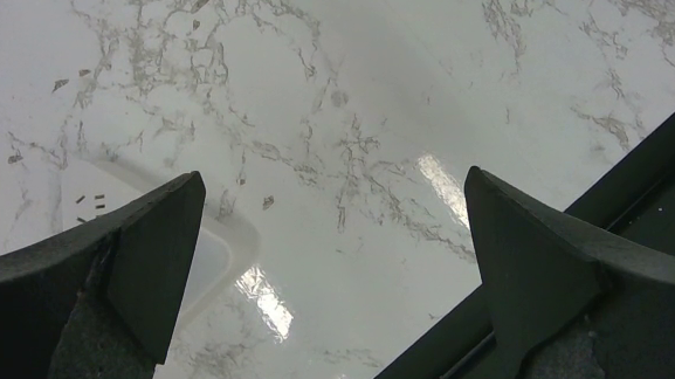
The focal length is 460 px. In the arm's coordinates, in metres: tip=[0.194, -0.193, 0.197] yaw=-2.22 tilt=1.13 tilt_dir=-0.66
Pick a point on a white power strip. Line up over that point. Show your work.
White power strip: at (95, 188)
Where the gripper would land: (333, 215)
Gap right in the picture: about -0.155 m
Gap up in the picture: about 0.016 m
Picture right, in the arm's axes = (cos(yaw), sin(yaw)) = (cos(-2.22), sin(-2.22)) = (-0.605, -0.797)
Picture up, in the arm's axes = (-sin(yaw), cos(yaw)) = (0.797, -0.605)
Move = gap right * picture right + gap up * picture up = -0.155 * (-0.605, -0.797) + 0.016 * (0.797, -0.605) = (0.107, 0.114) m
Goal = tip + move = (0.194, -0.193) + (0.107, 0.114) = (0.301, -0.079) m
Distance to move = sqrt(0.107^2 + 0.114^2) = 0.156 m
Lined up before moving (within 0.02 m)? 0.156 >= 0.02, so no
